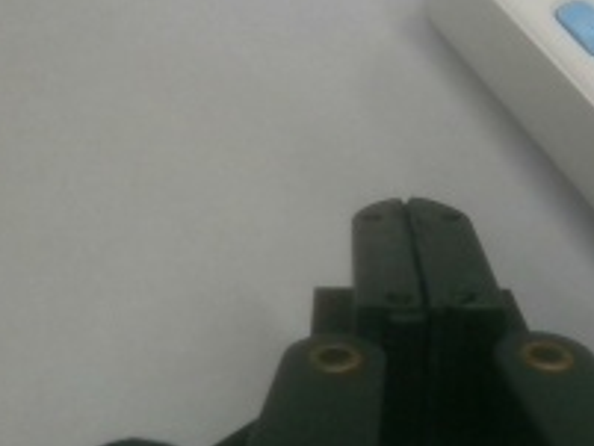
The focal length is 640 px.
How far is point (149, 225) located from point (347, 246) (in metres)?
0.050

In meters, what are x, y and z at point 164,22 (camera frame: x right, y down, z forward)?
(-0.039, -0.059, 0.192)

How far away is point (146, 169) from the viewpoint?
0.171 m

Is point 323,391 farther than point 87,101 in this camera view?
No

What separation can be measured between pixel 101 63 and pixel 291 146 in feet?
0.196

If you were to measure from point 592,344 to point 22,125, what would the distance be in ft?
0.514

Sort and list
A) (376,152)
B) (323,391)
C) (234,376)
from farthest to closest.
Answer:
1. (376,152)
2. (234,376)
3. (323,391)

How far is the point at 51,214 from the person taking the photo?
165mm

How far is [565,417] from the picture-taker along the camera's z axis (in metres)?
0.060

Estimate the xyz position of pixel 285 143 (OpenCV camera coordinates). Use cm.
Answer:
(-0.3, -2.2, 17.4)

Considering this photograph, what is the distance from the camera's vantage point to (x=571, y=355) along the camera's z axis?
6.9 centimetres

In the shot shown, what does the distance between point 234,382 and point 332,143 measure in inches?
2.67

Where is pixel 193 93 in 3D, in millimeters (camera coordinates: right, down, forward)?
(-28, -36, 181)

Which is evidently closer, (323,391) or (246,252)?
(323,391)

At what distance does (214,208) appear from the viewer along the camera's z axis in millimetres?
166

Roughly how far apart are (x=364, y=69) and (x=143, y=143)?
0.066 metres

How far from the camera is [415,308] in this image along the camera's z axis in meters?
0.079

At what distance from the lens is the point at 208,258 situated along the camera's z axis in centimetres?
16.0

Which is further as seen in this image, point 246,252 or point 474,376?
point 246,252

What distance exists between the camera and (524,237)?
162 millimetres

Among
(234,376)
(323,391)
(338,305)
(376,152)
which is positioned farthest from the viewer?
(376,152)

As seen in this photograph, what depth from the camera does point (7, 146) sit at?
0.570 feet

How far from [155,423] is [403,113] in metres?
0.102
